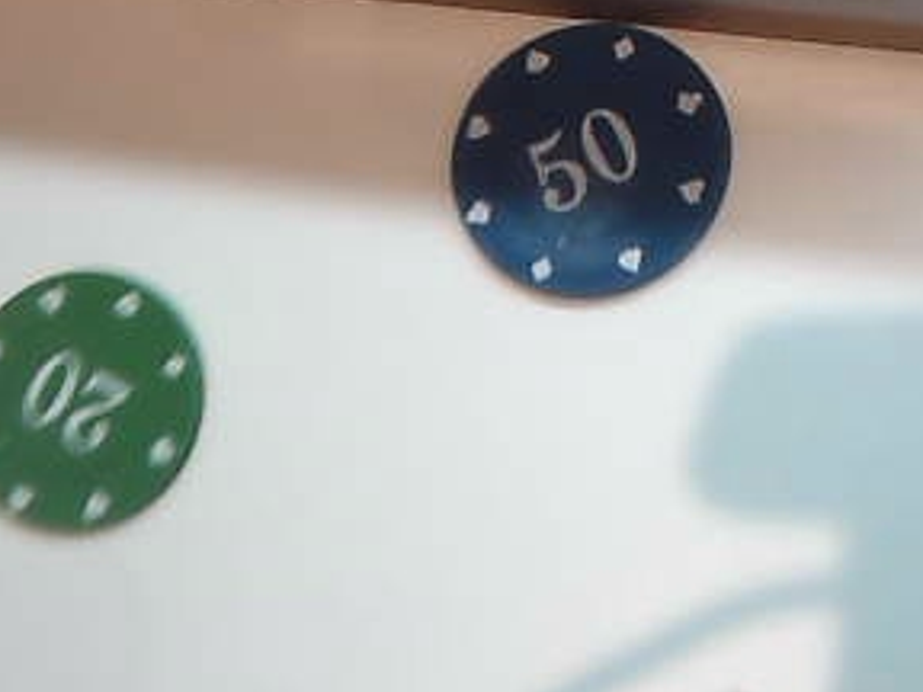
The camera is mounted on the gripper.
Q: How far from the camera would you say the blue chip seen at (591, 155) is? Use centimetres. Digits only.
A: 19.6
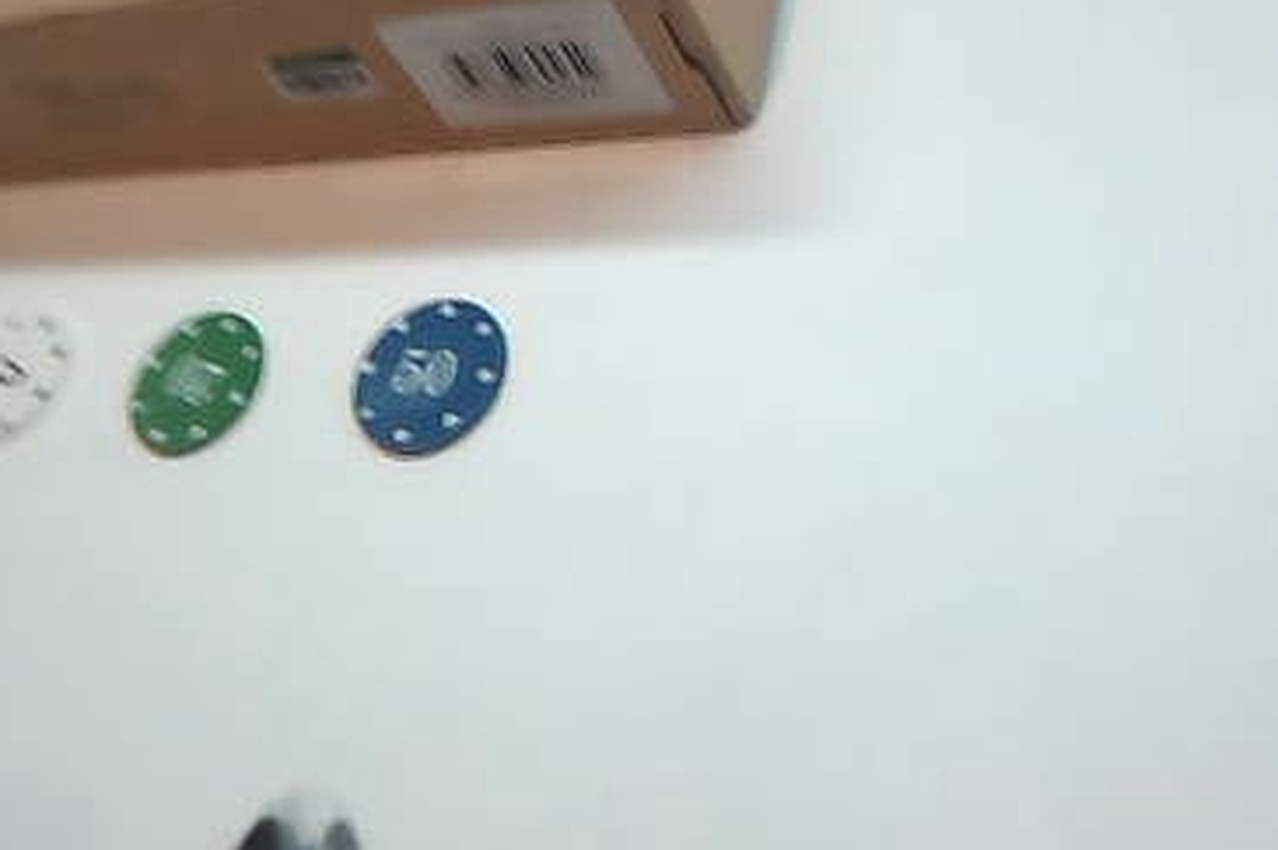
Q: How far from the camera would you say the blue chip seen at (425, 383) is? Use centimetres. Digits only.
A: 35.6
